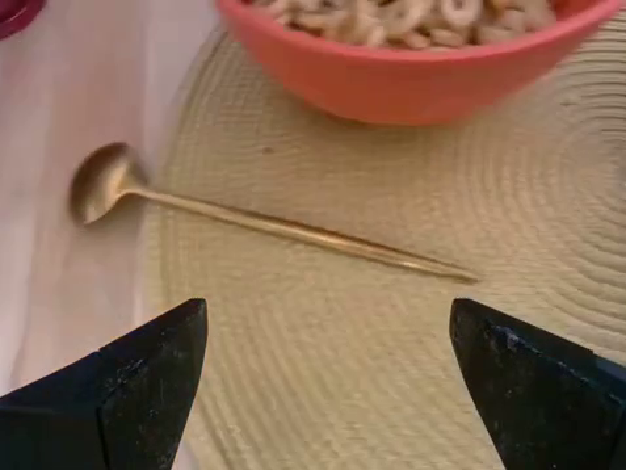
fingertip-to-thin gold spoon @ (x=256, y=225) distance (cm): 8
